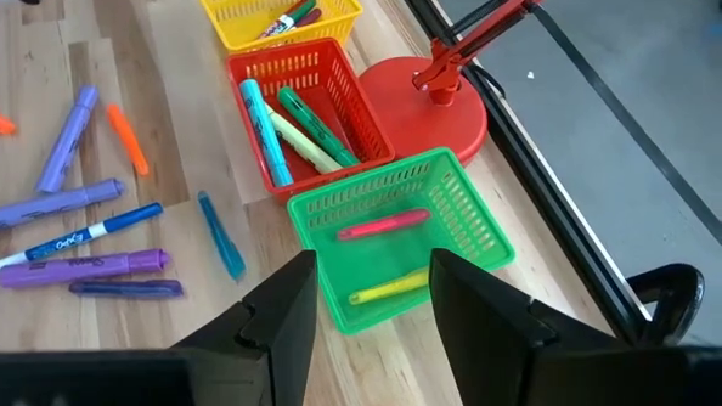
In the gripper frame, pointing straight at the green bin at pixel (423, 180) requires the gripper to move down.
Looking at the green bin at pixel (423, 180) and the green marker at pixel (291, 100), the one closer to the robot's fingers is the green bin.
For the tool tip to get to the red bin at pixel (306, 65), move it 0.05 m left, 0.04 m up and 0.33 m forward.
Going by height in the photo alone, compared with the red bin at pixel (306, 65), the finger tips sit lower.
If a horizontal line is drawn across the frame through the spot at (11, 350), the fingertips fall above it.
